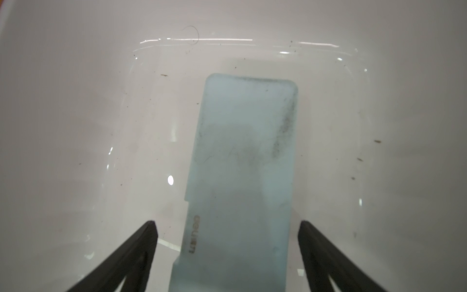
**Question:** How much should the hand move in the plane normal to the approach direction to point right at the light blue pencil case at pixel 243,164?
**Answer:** 0.8 cm to the right / 3.4 cm up

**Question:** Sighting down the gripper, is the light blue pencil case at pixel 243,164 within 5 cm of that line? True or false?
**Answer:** True

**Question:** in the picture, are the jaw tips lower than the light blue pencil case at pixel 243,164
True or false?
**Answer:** True

